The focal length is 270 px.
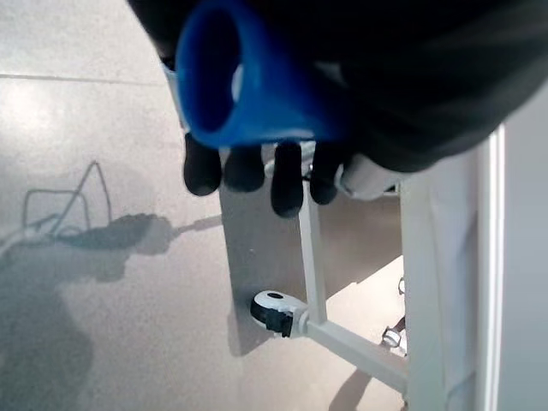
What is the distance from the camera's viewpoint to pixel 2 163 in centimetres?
38.2

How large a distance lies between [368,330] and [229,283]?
653 mm

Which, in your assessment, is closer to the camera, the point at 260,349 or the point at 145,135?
the point at 145,135

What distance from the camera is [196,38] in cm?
6.8

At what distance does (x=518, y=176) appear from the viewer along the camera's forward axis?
0.18m

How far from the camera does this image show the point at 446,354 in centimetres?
23.5

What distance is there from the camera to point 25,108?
0.39 m

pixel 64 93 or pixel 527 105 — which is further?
pixel 64 93

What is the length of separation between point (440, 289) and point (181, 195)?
0.47m

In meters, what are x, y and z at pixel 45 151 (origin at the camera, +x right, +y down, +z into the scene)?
(-0.359, -0.108, 0.411)

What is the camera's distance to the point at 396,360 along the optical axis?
46.4 cm

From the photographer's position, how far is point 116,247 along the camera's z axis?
0.47 m

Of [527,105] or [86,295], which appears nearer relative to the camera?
[527,105]

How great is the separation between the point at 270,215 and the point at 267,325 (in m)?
0.26

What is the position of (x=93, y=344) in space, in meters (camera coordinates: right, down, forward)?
(-0.316, 0.210, 0.456)

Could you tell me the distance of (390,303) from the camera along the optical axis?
1095 mm

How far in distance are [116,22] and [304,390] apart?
95.2 centimetres
